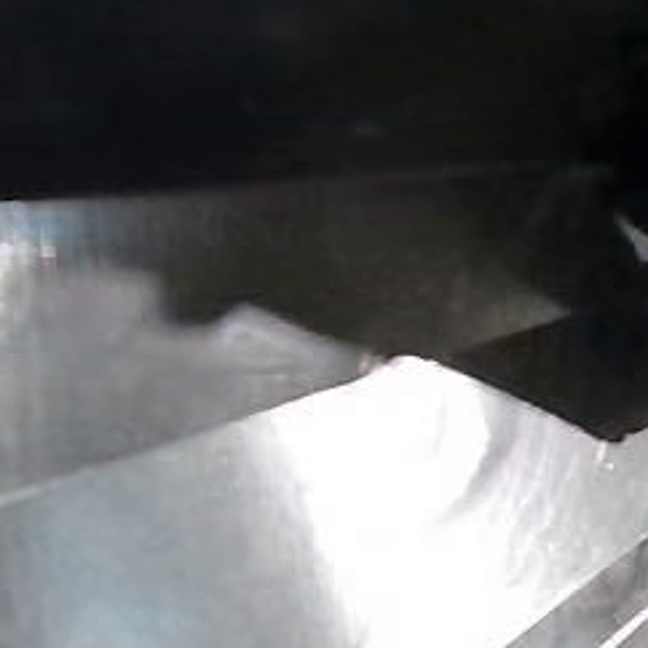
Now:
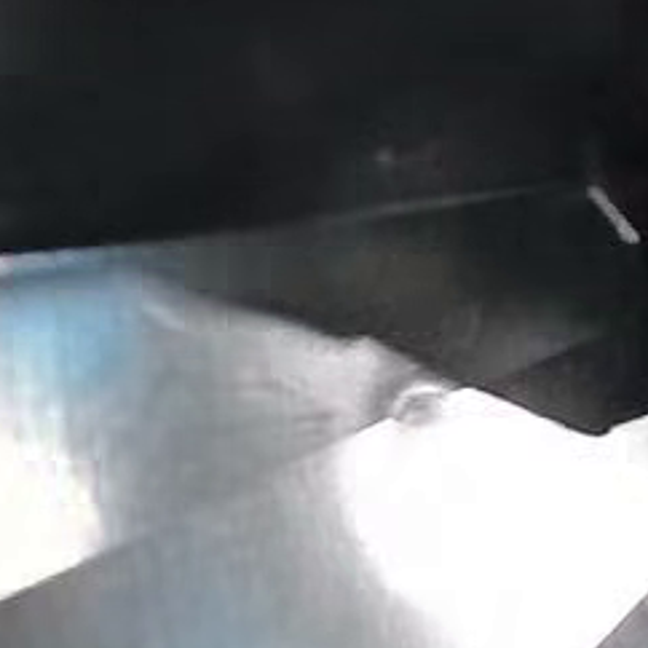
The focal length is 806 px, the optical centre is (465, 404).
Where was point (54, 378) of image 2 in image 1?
moved
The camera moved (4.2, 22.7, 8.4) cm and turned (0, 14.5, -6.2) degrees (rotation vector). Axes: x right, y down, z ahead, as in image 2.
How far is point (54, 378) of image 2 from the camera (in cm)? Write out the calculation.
In image 1: it moved, so can't triangulate
Depth ~ 6.0 cm
